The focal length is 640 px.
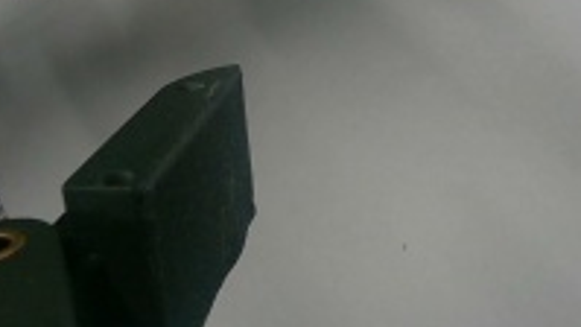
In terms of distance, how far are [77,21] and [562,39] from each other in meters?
0.251

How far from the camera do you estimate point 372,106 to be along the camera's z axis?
234 mm

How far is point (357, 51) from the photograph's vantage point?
0.817 ft

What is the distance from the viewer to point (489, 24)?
0.223m

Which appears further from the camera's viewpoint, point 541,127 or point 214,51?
point 214,51

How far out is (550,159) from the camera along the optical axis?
19.0 cm

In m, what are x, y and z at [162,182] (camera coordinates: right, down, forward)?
(-0.014, 0.002, 0.077)

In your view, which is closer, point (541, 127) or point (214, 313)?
point (541, 127)

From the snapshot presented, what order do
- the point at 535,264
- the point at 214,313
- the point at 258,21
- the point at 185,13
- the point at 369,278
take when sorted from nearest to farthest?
the point at 535,264 < the point at 369,278 < the point at 214,313 < the point at 258,21 < the point at 185,13

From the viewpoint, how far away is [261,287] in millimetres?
227

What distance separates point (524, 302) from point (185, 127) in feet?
0.426

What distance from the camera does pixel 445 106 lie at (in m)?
0.218

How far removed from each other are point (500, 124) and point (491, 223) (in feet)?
0.114

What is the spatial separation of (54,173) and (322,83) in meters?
0.133

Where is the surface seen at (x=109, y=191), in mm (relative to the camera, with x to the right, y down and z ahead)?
(-19, 3, 75)

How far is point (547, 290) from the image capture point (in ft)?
0.576

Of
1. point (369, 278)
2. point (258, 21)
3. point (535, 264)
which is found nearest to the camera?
point (535, 264)

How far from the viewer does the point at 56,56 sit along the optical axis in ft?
1.138

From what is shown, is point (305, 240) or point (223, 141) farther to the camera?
point (305, 240)

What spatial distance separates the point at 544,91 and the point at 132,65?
0.195 m

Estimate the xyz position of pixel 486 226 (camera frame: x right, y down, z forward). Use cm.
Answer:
(6.1, 2.0, 19.3)

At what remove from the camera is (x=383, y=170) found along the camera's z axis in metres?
0.220
